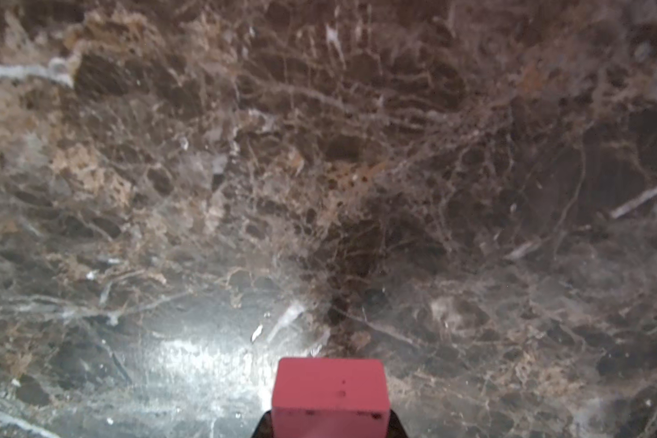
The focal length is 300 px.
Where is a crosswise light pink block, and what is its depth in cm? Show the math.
Location: (330, 397)
Edges: (274, 435), (385, 435)
Span in the image = 385 - 274 = 111 px
Real span ≈ 2.9 cm
Distance from the camera = focal length · real span / span in the image = 300 · 2.9 / 111 = 7.8 cm
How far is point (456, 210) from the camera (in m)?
0.116
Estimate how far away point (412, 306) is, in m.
0.127
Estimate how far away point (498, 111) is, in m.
0.107
